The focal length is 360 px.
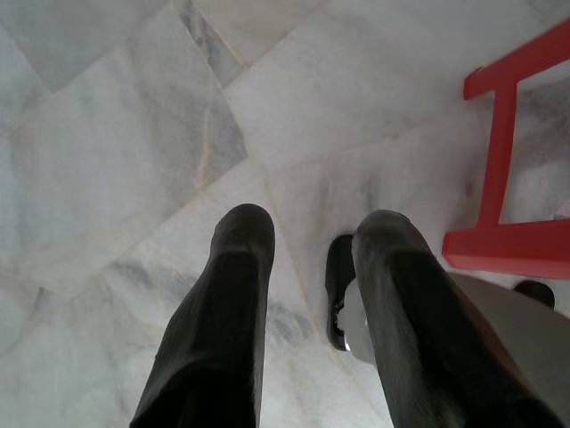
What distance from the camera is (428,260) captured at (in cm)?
7.4

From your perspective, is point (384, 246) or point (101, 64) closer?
point (384, 246)

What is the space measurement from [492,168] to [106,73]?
0.68 m

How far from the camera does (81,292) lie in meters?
0.68

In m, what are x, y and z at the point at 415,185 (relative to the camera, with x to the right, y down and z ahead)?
(0.220, -0.053, 0.626)

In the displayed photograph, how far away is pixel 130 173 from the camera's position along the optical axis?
66.4cm

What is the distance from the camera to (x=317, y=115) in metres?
0.64

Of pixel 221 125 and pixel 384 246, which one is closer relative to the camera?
pixel 384 246

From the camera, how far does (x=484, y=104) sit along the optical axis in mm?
615

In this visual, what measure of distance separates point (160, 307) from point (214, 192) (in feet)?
0.77

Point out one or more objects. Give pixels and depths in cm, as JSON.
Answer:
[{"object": "marble floor", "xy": [107, 133], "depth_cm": 66.7}]

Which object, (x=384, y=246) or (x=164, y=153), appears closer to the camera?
(x=384, y=246)

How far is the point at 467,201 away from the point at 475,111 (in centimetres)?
15.6

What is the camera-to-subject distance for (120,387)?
67.2 centimetres

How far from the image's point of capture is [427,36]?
622mm

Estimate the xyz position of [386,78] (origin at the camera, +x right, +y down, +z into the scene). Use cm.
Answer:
(17.0, -24.1, 62.7)

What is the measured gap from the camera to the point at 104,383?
67.4 cm

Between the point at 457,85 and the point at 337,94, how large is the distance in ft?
0.68
